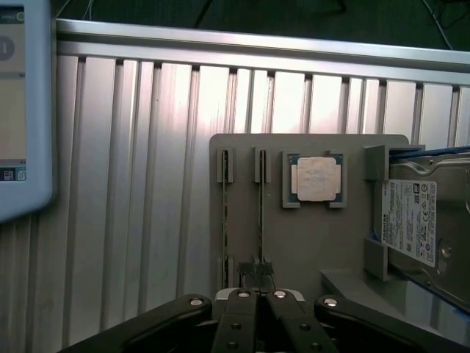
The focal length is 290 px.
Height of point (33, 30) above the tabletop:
31 mm
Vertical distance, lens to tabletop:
306 mm
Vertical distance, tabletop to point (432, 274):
101 mm
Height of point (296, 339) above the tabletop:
230 mm
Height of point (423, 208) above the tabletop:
91 mm
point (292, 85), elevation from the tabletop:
0 mm
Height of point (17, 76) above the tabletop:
31 mm
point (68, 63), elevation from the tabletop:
0 mm
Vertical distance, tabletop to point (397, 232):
58 mm
